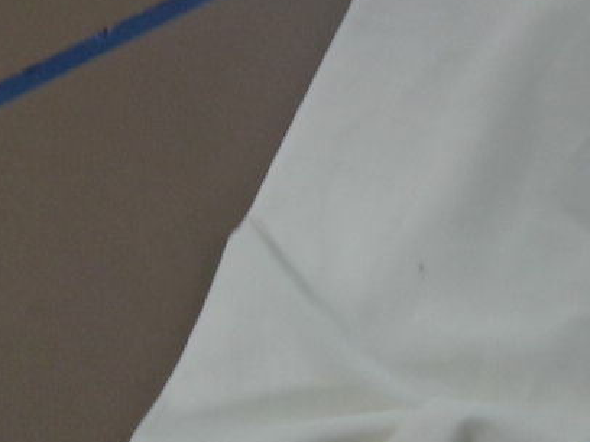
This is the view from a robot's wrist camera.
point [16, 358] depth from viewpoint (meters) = 0.21
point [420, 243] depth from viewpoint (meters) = 0.20
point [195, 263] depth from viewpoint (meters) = 0.21
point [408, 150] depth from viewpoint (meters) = 0.22
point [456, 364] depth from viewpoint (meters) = 0.18
